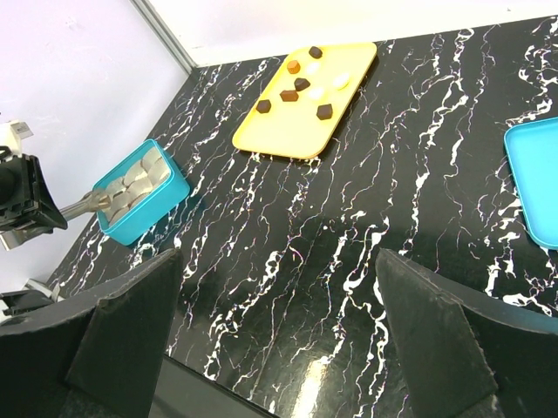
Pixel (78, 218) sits 83 centimeters from the camera.
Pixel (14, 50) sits 70 centimeters from the camera.
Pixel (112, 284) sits 10 centimeters from the camera.
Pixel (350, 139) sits 59 centimeters from the camera.
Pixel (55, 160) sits 79 centimeters from the camera.
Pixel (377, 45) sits 70 centimeters from the camera.
